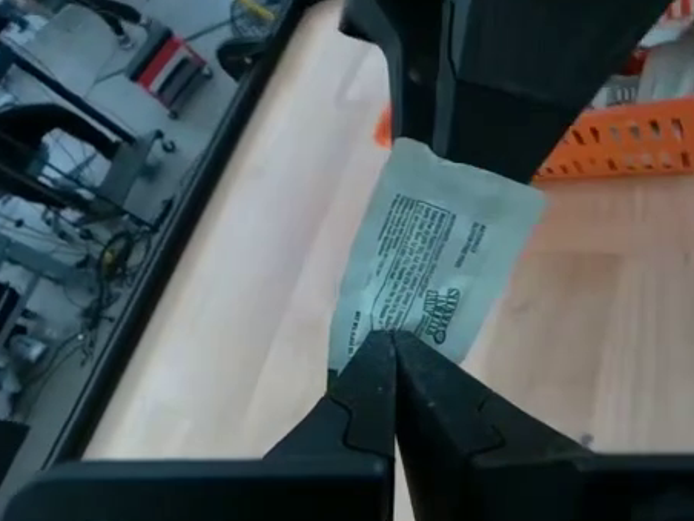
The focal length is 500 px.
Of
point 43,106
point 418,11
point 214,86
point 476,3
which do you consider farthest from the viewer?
point 214,86

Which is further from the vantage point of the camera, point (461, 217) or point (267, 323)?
point (267, 323)

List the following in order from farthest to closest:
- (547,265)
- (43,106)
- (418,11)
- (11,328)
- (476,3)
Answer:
(43,106) > (11,328) > (547,265) > (418,11) > (476,3)

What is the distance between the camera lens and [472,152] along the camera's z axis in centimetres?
10.6

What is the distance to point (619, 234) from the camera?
0.714ft

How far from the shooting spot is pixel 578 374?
0.20m

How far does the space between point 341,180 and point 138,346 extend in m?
0.22

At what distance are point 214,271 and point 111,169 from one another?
110.62 inches

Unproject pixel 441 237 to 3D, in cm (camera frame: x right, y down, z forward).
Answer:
(2.1, -0.5, 11.0)

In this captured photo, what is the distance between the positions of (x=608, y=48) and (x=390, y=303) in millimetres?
69

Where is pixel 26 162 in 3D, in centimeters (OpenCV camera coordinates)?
(-164.0, -50.3, 250.1)

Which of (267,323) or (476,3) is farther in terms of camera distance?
(267,323)

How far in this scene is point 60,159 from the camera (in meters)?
2.96

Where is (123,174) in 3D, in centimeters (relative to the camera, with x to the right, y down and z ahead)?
(-126.0, -48.5, 277.4)

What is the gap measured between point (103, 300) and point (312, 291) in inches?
95.20

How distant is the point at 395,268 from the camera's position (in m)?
0.11

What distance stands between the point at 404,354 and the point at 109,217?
2.96m

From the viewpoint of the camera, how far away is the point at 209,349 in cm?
35.0

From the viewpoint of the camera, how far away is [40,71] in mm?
2527

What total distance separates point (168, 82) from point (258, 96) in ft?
9.43

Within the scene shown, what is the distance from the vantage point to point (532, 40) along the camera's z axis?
0.10 m

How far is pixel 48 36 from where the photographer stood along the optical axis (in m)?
3.78
